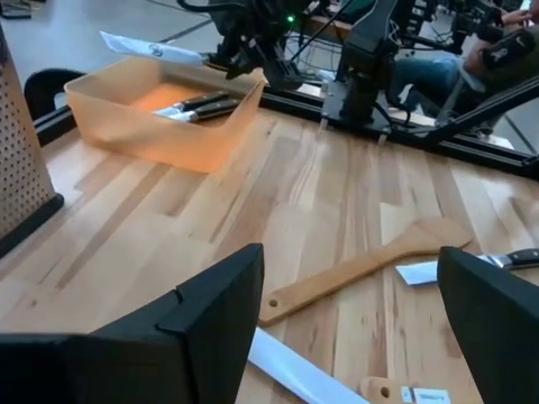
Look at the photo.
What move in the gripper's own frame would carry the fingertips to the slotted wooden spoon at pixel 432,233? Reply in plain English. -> Using the gripper's own axes, the move from the fingertips to the slotted wooden spoon at pixel 432,233 is 131 millimeters right, 137 millimeters down and 327 millimeters forward.
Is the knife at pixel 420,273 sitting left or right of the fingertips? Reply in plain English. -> The lateral correction needed for the knife at pixel 420,273 is to the right.
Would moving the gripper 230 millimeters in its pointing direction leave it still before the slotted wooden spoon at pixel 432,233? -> Yes
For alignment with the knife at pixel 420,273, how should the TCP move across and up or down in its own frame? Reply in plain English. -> Aligning the claw with the knife at pixel 420,273 in the end effector's frame takes 96 millimeters right and 148 millimeters down.
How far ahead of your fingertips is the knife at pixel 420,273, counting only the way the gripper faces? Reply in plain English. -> Moving straight along its axis, the tool tip reaches the level of the knife at pixel 420,273 after 249 millimeters.
